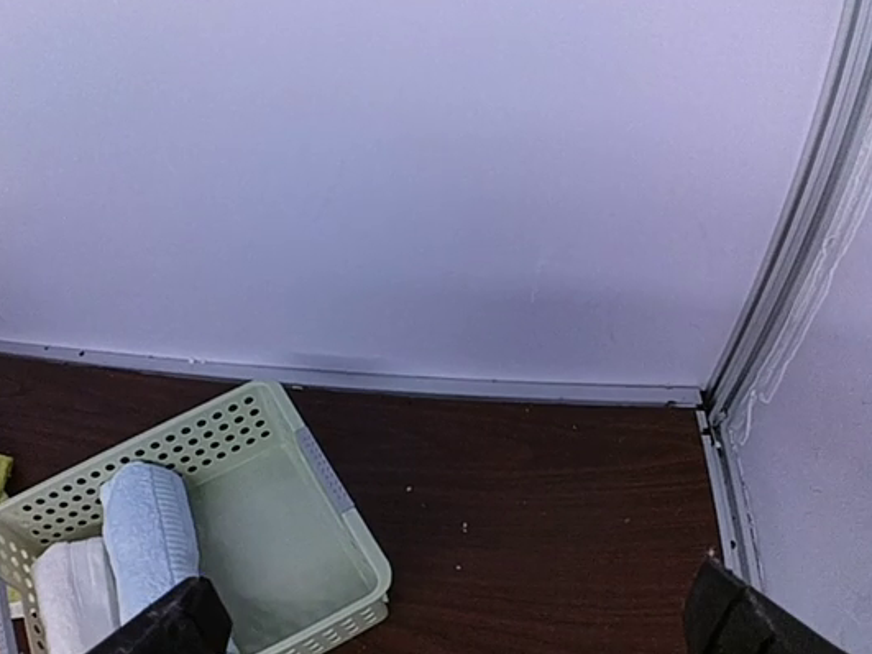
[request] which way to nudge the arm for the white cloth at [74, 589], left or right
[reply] Left
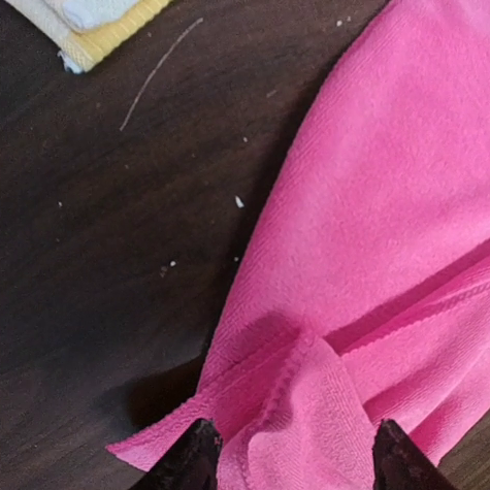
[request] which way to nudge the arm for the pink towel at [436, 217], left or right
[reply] Right
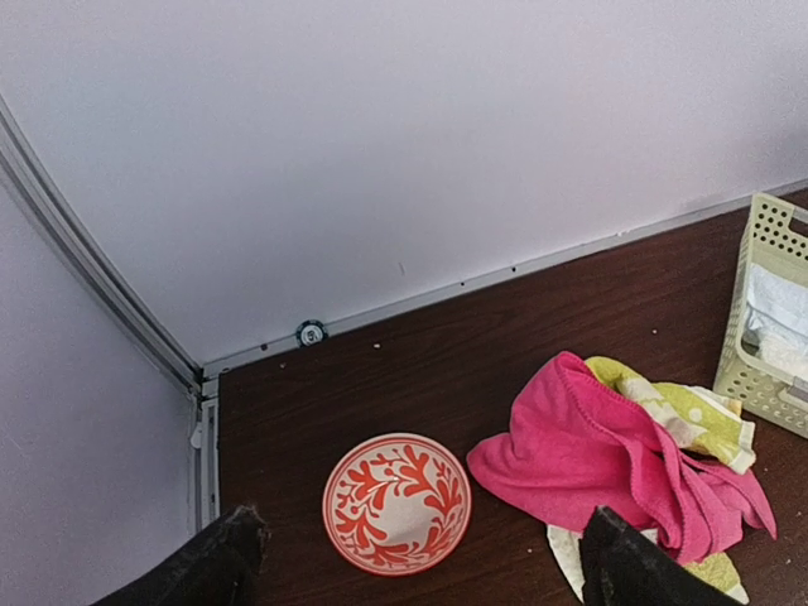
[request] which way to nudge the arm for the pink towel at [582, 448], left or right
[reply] Right
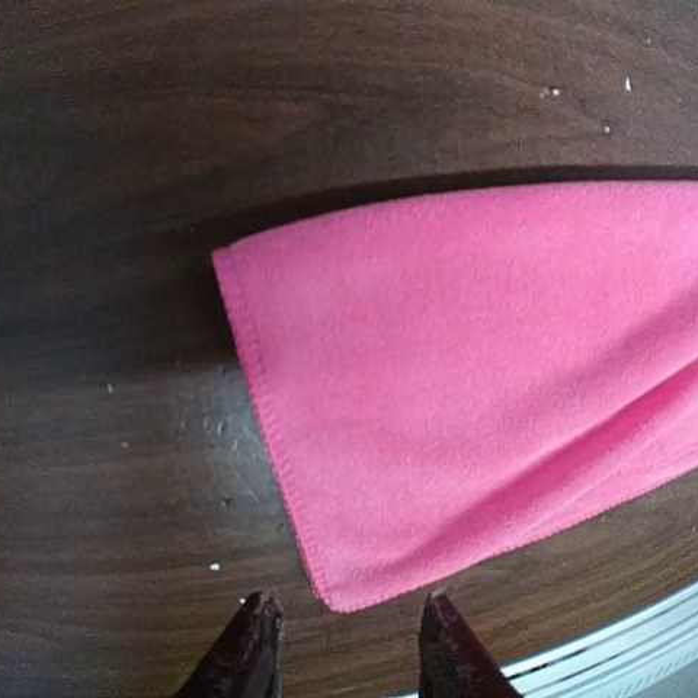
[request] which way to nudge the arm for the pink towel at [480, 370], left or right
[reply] Right
